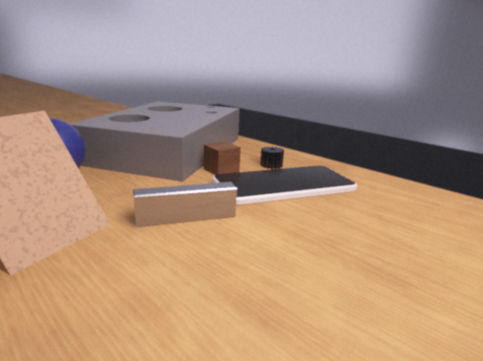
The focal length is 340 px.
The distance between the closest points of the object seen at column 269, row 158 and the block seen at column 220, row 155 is 1.5 inches.
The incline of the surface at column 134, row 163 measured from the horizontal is 90°.
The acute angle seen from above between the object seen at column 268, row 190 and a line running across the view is 21°.
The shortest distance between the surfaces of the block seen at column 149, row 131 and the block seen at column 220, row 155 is 0.2 inches.
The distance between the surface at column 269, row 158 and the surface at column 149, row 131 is 6.0 inches.
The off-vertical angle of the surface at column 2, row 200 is 36°.
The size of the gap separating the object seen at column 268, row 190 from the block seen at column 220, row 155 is 0.4 inches.
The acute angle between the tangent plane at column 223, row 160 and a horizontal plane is 90°.
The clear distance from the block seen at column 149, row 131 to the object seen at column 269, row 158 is 2.6 inches.
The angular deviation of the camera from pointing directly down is 69°.
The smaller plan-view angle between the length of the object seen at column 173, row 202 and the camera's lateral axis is 18°.
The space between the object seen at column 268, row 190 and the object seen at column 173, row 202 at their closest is 0.4 inches.
